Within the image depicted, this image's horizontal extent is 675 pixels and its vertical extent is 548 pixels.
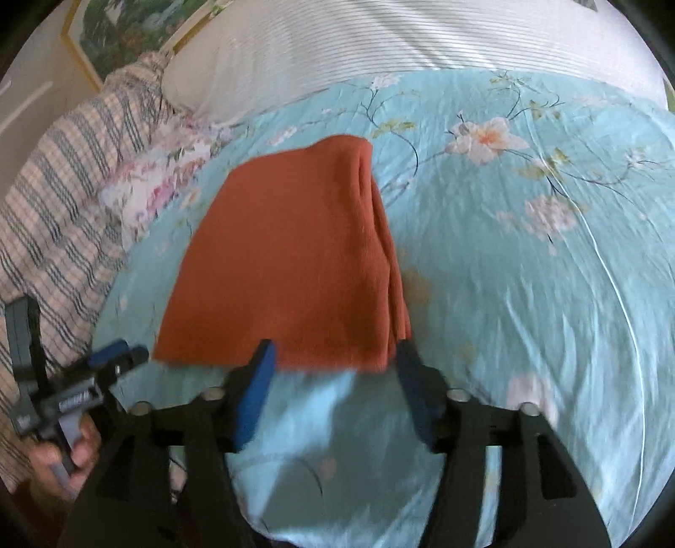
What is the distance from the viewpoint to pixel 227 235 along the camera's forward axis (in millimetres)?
259

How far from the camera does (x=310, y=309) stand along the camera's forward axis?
0.169 m

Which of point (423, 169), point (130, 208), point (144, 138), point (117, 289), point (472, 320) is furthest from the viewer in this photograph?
point (144, 138)

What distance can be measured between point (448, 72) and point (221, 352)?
57.7 centimetres

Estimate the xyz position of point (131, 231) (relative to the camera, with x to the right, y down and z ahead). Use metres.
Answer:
(-0.540, -0.125, 0.528)

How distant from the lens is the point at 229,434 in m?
0.061

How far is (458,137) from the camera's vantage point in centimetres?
27.1

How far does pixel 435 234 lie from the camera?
0.661ft

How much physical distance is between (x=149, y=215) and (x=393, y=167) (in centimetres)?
61.3

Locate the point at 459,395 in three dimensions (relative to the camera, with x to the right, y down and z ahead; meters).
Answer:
(0.040, 0.038, 0.071)

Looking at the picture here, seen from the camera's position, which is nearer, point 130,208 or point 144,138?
point 130,208

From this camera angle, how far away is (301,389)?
16.8 centimetres

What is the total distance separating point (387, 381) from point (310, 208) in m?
0.160

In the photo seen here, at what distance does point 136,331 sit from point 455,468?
421mm

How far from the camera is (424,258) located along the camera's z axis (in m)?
0.192

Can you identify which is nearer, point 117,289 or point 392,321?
point 392,321

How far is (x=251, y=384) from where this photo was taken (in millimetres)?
82

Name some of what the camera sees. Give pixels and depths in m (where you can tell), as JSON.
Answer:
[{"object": "light blue flowered bedspread", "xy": [527, 295], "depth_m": 0.124}, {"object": "white striped pillow", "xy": [337, 42]}, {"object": "pink flowered cloth", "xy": [160, 181], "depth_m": 0.544}, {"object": "rust-orange cloth", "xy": [287, 261], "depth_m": 0.199}]
